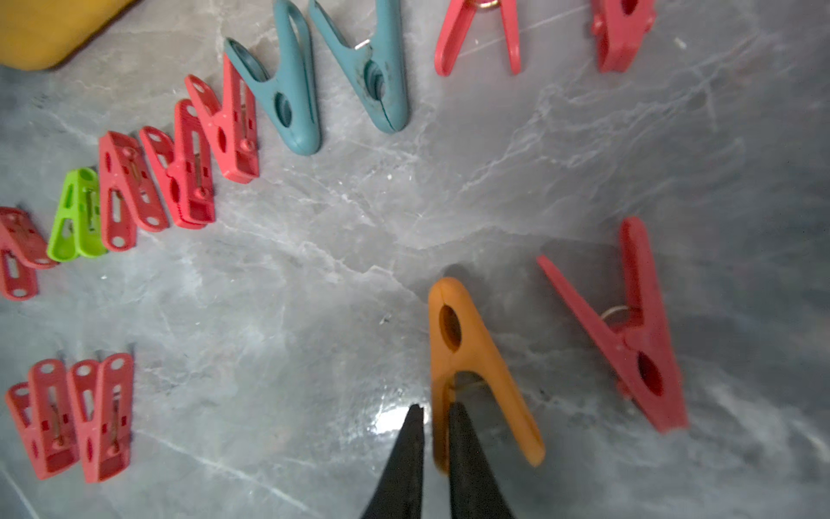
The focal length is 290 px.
Question: Relative to where the green clothespin at (84, 231) is, is the red clothespin at (635, 344) closer to the lens or farther from it?
Answer: closer

Question: quick one: in the image, would the green clothespin at (84, 231) go down or up to get to the red clothespin at (635, 344)?
Answer: down

Question: For a robot that picked up the red clothespin at (635, 344), which way would it carry it to reach the green clothespin at (84, 231), left or right in the frame?
Answer: left

